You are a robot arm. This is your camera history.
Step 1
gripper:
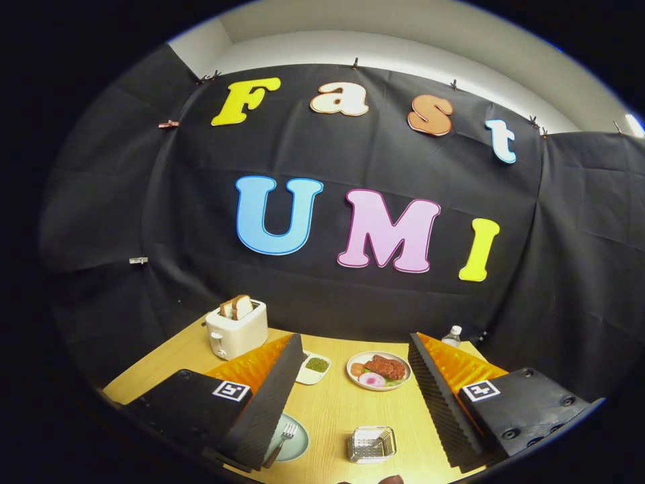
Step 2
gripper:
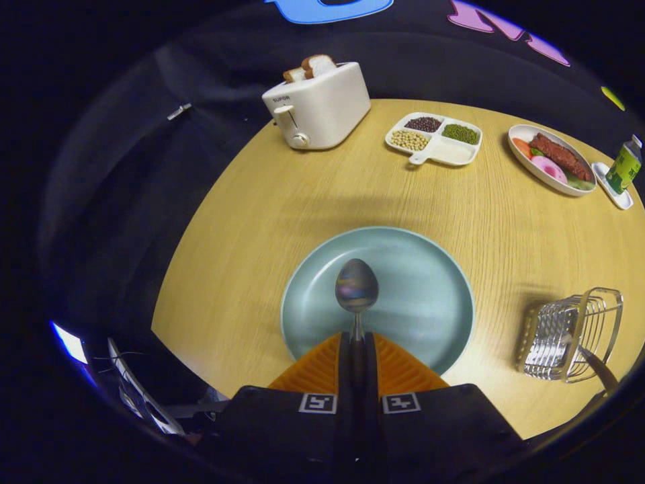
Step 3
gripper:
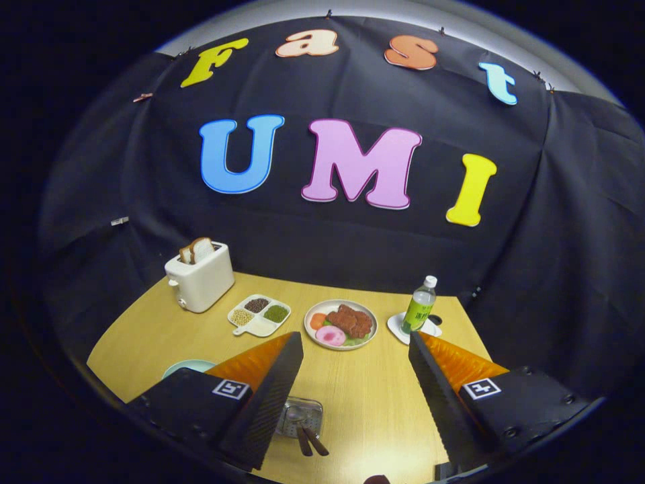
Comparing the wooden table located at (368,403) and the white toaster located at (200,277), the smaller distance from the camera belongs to the wooden table.
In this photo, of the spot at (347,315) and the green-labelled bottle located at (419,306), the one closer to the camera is the green-labelled bottle located at (419,306).
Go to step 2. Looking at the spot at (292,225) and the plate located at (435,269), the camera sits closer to the plate located at (435,269).
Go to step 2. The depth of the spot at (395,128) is 0.353 m.
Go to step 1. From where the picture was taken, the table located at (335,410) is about 0.389 m away.
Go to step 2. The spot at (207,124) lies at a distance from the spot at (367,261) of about 0.824 m.
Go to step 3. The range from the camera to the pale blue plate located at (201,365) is 0.373 m.
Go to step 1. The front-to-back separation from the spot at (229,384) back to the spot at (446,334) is 0.709 m.
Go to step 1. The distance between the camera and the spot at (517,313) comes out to 0.684 m.
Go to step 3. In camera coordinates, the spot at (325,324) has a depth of 0.574 m.
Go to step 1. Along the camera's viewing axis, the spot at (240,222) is 0.755 m out.
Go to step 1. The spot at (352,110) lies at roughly 0.656 m from the camera.
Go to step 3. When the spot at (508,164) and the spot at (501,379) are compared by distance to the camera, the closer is the spot at (501,379).
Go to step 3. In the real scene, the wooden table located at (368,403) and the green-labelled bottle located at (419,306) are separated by 0.287 m, point to point.
